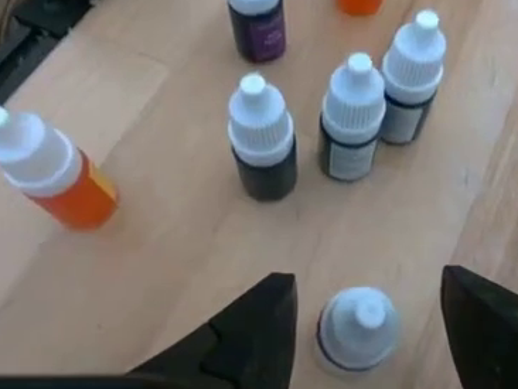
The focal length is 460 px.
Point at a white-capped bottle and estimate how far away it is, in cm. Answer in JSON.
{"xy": [357, 330], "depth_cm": 9.4}
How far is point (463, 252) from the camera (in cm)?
14.6
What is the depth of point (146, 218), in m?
0.145
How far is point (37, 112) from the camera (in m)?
0.159
